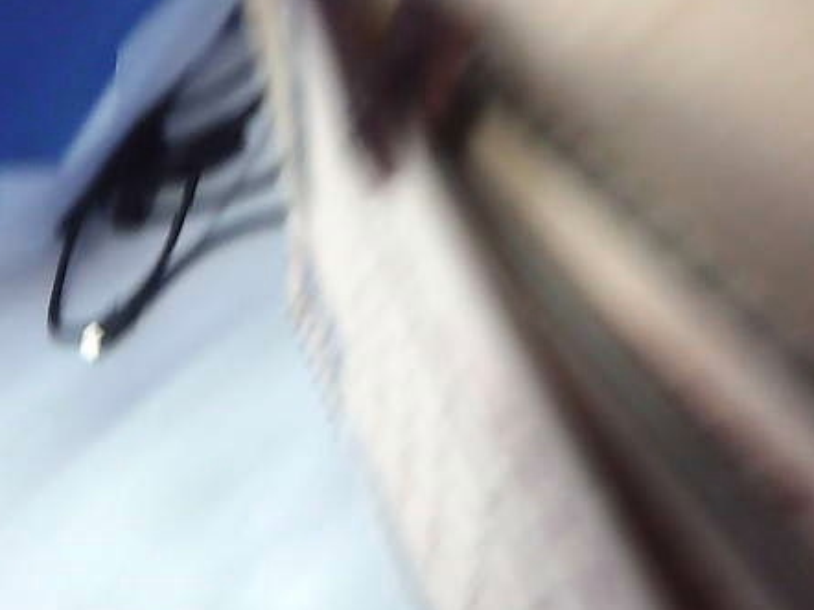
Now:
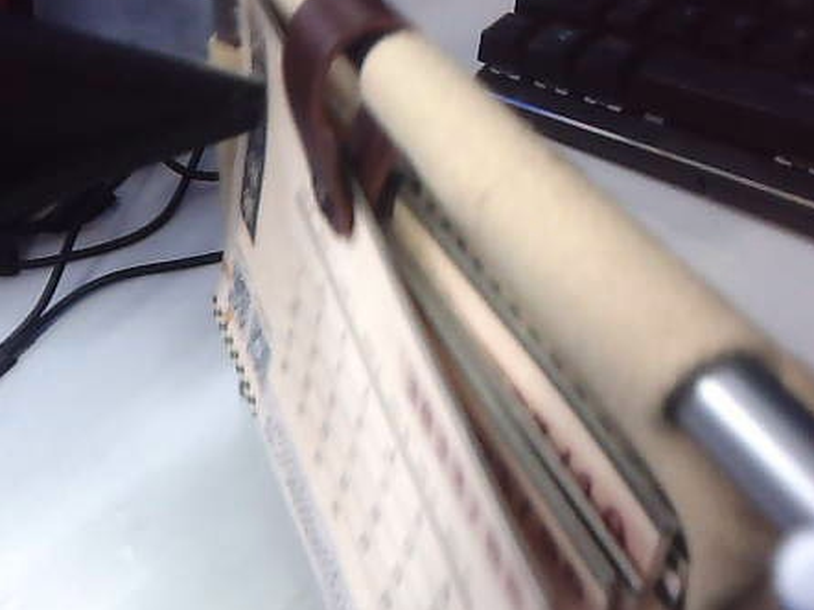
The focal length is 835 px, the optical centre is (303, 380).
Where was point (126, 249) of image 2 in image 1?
[248, 197]
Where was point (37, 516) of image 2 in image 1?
[147, 497]
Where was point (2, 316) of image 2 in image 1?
[124, 273]
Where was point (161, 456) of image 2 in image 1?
[275, 435]
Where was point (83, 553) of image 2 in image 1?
[190, 543]
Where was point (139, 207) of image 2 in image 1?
[267, 146]
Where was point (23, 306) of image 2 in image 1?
[144, 263]
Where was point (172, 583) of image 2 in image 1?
[281, 587]
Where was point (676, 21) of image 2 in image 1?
out of view
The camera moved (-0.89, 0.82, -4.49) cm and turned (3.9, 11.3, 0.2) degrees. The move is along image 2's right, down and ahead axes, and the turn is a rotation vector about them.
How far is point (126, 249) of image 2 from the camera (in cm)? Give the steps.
Match in image 1: (248, 197)
Lens distortion: small
Corrected for the turn = (248, 197) rotated by (-3.9, -11.3, -0.2) degrees = (79, 251)
Parallax in x = 79 - 126 = -47 px
Pixels from centre = 79 - 303 = -224 px
Depth = (focal length · move right - pixels from centre · move ahead) / parallax = (835 · (-0.89) - (-224) · (-4.49)) / (-47) = (-743.15 - 1005.76) / (-47) = -1748.91 / (-47) = 37.2 cm
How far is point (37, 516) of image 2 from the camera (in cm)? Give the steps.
Match in image 1: (147, 497)
Lens distortion: small
Corrected for the turn = (147, 497) rotated by (-3.9, -11.3, -0.2) degrees = (-35, 565)
Parallax in x = -35 - 37 = -72 px
Pixels from centre = -35 - 303 = -338 px
Depth = (focal length · move right - pixels from centre · move ahead) / parallax = (835 · (-0.89) - (-338) · (-4.49)) / (-72) = (-743.15 - 1517.62) / (-72) = -2260.77 / (-72) = 31.4 cm
